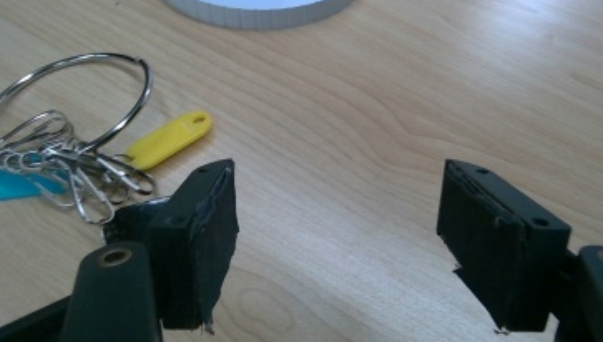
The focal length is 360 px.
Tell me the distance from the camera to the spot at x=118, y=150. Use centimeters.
18.7 cm
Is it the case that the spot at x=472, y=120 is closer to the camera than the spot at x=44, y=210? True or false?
false
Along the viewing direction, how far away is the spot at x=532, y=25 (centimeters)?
25.5 cm
